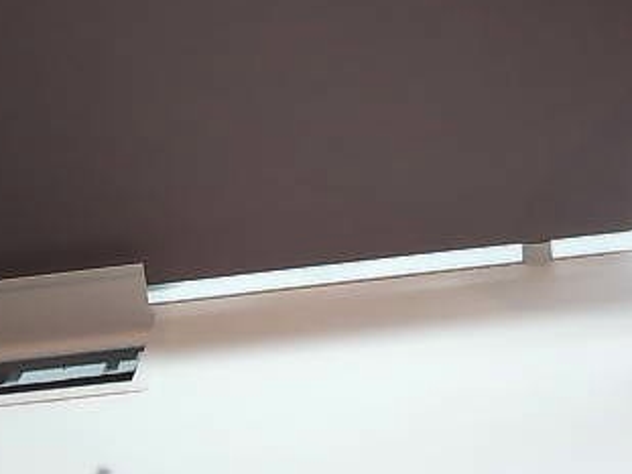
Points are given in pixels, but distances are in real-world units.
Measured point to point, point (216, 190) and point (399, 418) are 0.26 meters apart.
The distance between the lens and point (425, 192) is 0.75 meters.
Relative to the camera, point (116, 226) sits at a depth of 0.76 meters.
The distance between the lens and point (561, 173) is 0.75 meters.
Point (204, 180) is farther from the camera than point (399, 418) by 0.17 meters.
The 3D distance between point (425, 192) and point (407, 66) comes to 0.10 meters.
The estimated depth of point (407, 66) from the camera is 0.72 meters.
